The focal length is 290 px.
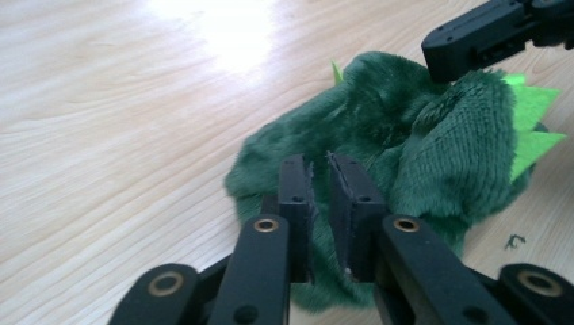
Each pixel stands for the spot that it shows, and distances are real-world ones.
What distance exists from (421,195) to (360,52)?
223mm

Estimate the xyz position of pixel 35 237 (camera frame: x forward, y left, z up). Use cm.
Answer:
(17.7, 15.3, -4.5)

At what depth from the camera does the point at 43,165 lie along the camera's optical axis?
203 millimetres

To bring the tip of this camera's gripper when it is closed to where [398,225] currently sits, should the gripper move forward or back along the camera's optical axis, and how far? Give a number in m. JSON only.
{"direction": "back", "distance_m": 0.043}

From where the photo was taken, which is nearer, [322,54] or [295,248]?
[295,248]

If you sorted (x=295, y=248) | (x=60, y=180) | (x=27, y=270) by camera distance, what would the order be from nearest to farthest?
(x=295, y=248) < (x=27, y=270) < (x=60, y=180)

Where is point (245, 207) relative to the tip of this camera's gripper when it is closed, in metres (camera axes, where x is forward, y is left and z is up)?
(0.020, 0.028, -0.013)

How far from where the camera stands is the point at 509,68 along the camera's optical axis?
0.289 m

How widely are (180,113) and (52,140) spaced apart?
94mm

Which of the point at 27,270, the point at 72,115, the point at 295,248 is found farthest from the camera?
the point at 72,115

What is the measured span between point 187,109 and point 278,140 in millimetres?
117

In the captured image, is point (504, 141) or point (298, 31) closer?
point (504, 141)

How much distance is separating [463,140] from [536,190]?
0.152 m

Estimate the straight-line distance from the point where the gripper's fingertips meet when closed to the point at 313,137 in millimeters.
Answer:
49

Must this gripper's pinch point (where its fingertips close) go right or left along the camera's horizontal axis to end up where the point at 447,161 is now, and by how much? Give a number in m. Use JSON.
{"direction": "right", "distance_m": 0.056}

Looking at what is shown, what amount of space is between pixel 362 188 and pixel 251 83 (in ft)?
0.656

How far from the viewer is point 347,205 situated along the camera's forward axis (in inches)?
3.17

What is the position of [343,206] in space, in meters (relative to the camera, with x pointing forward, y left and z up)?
(0.085, -0.016, -0.013)

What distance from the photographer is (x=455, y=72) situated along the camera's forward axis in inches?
5.51

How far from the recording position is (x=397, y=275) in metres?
0.062

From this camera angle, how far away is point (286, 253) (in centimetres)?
6.1

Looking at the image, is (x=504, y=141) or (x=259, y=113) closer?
(x=504, y=141)

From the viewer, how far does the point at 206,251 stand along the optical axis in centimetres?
17.8

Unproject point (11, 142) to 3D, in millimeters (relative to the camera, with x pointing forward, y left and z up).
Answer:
(212, 200, 14)

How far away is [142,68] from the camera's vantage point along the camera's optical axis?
262mm

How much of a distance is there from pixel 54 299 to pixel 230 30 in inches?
10.28

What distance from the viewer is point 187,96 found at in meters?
0.246
